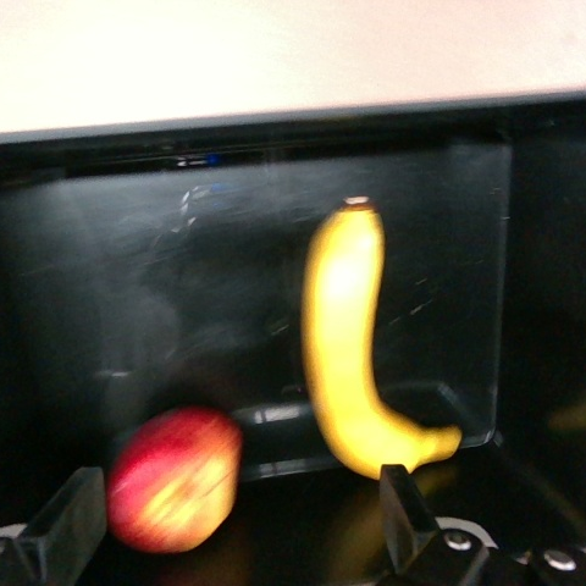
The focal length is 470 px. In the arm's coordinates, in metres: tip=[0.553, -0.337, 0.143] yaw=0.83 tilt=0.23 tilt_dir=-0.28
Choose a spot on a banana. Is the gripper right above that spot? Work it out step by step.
Banana: at (366, 434)
Going straight down, the gripper lands at: (234, 327)
Error right in the picture ~ 0.080 m
Error up in the picture ~ -0.062 m
Picture right, in the arm's axes = (cos(yaw), sin(yaw)) = (cos(0.83), sin(0.83)) = (0.675, 0.738)
Picture up, in the arm's axes = (-sin(yaw), cos(yaw)) = (-0.738, 0.675)
Move = error right * picture right + error up * picture up = 0.080 * (0.675, 0.738) + (-0.062) * (-0.738, 0.675) = (0.100, 0.017) m
New position = tip + move = (0.553, -0.337) + (0.100, 0.017) = (0.653, -0.320) m
Length of the move = sqrt(0.100**2 + 0.017**2) = 0.101 m
Lined up (within 0.02 m)? 0.101 >= 0.02, so no
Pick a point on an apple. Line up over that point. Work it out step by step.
Apple: at (171, 482)
Going straight down, the gripper lands at: (234, 327)
Error right in the picture ~ -0.039 m
Error up in the picture ~ -0.064 m
Picture right, in the arm's axes = (cos(yaw), sin(yaw)) = (cos(0.83), sin(0.83)) = (0.675, 0.738)
Picture up, in the arm's axes = (-sin(yaw), cos(yaw)) = (-0.738, 0.675)
Move = error right * picture right + error up * picture up = -0.039 * (0.675, 0.738) + (-0.064) * (-0.738, 0.675) = (0.021, -0.072) m
New position = tip + move = (0.553, -0.337) + (0.021, -0.072) = (0.574, -0.409) m
Length of the move = sqrt(0.021**2 + (-0.072)**2) = 0.075 m
Lined up already (within 0.02 m)? 0.075 >= 0.02, so no
